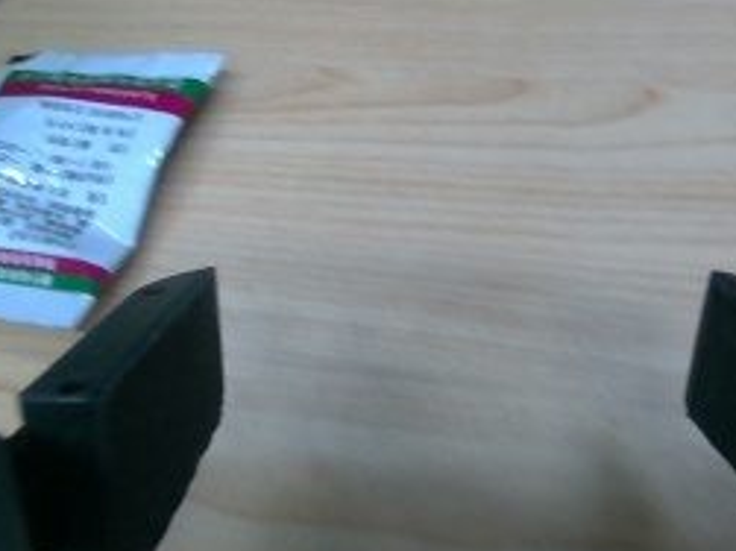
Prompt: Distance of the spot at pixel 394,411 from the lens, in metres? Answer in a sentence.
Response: Looking through the camera, the spot at pixel 394,411 is about 0.122 metres away.

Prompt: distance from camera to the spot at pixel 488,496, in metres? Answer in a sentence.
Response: The spot at pixel 488,496 appears at a camera distance of 0.113 metres.

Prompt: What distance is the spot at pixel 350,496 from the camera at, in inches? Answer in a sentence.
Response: Seen from the camera, the spot at pixel 350,496 lies at a depth of 4.5 inches.

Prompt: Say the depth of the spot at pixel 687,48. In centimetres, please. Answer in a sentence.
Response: Along the camera's viewing axis, the spot at pixel 687,48 is 16.7 centimetres out.

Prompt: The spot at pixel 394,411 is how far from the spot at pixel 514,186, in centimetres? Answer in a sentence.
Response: The Euclidean distance from the spot at pixel 514,186 to the spot at pixel 394,411 measures 6.1 centimetres.

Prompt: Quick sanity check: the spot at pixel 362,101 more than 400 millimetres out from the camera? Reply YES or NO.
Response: NO

